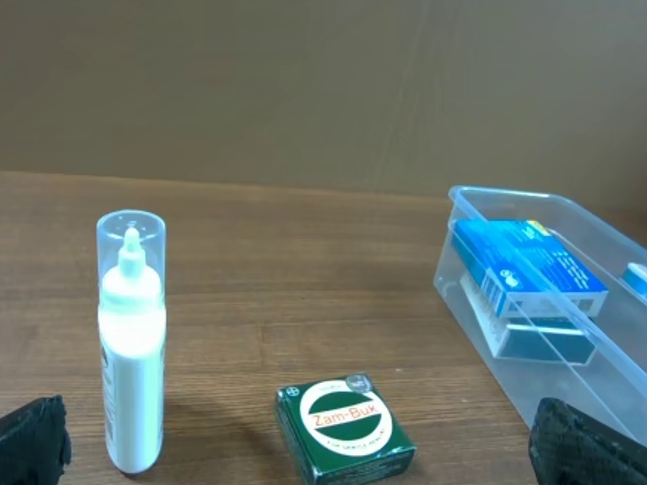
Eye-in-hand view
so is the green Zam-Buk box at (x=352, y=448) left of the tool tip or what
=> No
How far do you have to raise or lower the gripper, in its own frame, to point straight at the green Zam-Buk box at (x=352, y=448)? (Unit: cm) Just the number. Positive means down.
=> 14.4
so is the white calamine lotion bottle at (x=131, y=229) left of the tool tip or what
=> Yes
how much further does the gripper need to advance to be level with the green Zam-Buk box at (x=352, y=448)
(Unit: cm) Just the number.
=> 12.2
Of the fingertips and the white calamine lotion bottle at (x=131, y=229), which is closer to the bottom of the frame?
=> The fingertips
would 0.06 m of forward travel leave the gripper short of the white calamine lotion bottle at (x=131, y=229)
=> Yes
